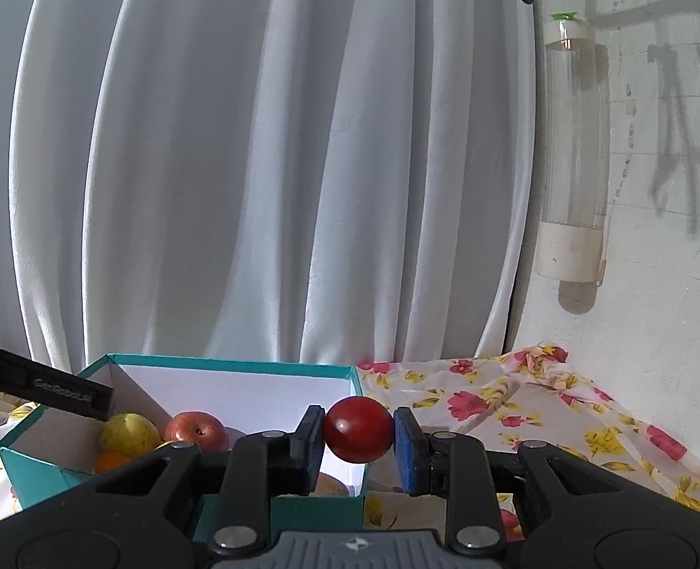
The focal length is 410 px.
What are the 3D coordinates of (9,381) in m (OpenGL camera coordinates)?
(-0.179, -0.046, -0.156)

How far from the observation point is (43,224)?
458mm

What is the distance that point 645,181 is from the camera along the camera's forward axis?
45.0 centimetres

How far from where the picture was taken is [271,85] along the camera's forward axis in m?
0.527

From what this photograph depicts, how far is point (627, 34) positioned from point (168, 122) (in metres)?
0.678

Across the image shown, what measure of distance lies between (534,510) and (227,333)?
58.6 centimetres

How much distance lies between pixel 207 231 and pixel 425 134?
1.158ft

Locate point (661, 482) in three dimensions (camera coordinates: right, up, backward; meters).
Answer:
(0.359, -0.218, -0.331)

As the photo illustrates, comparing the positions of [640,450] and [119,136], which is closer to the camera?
[640,450]

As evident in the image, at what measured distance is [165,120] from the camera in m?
0.490

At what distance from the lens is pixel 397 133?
576 mm

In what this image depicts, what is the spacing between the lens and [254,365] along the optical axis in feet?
1.360

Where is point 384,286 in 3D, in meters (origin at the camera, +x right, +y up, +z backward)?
(0.052, -0.003, -0.633)

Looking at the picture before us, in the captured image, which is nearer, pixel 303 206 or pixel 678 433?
pixel 678 433

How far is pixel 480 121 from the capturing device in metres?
0.632

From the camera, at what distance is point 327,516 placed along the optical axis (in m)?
0.217

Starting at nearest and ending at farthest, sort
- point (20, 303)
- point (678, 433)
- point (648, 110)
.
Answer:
point (678, 433), point (648, 110), point (20, 303)

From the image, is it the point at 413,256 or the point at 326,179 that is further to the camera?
the point at 413,256

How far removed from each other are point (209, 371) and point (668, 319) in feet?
1.865

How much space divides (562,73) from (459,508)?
655 millimetres

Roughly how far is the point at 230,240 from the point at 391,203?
239 millimetres

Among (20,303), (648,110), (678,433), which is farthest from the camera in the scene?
(20,303)

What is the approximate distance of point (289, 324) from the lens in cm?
62.8
